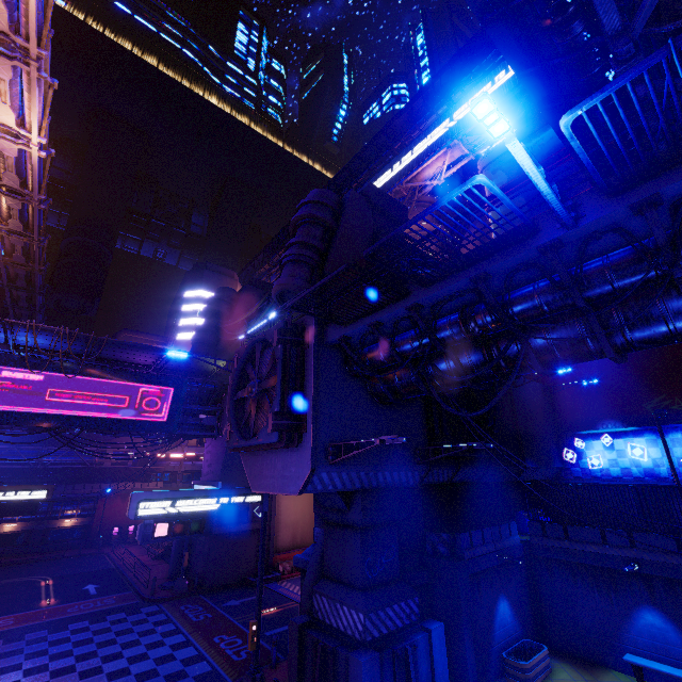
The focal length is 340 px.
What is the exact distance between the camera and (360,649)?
34.6ft

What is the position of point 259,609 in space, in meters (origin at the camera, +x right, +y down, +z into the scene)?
(-3.21, 10.55, 13.43)

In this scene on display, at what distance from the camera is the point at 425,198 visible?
1781 inches

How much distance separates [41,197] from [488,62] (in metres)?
39.9

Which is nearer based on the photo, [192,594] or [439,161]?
[192,594]

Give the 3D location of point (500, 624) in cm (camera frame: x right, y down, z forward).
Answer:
(676, 1206, 1448)

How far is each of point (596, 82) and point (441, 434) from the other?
44.2 ft

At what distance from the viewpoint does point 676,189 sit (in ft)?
18.1

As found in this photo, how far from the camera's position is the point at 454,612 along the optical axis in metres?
13.3

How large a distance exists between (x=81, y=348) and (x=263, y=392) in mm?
17883

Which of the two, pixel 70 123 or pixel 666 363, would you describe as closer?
pixel 666 363

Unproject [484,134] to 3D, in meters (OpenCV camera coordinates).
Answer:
(14.32, -20.60, 34.06)

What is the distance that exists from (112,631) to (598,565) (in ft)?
81.2

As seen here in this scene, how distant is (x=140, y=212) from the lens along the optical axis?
74.0 metres

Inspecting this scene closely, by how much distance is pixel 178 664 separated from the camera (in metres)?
15.3

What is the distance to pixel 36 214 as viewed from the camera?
2225 centimetres

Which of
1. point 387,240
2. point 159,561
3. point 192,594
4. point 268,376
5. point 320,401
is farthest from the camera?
point 159,561

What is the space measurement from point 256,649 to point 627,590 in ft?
50.0

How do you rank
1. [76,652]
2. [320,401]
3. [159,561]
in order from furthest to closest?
[159,561] → [76,652] → [320,401]

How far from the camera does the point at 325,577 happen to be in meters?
13.0

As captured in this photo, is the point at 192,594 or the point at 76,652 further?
the point at 192,594

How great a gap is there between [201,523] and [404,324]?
10.7 metres

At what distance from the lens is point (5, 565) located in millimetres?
31875
